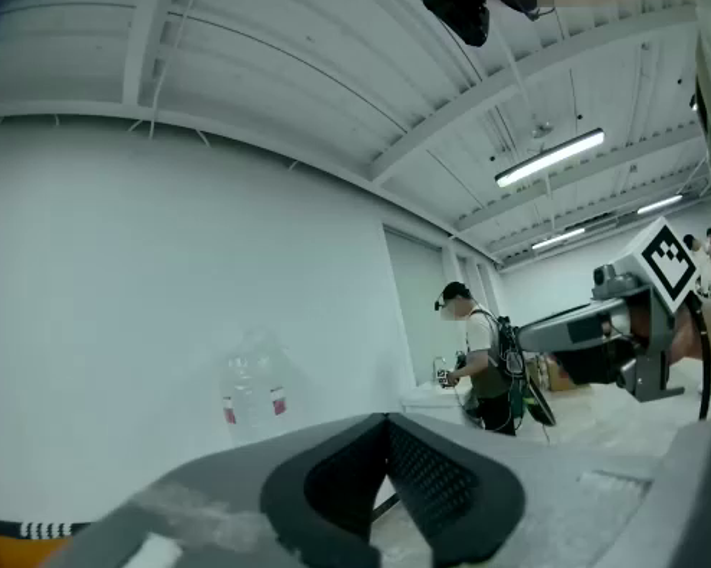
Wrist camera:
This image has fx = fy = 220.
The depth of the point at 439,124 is 4.7 ft.
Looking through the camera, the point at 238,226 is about 4.1 ft away.
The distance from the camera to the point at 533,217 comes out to 9.9 ft.
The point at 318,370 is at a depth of 4.2 ft.
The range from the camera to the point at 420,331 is 7.3 ft.
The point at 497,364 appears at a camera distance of 3.9 ft.
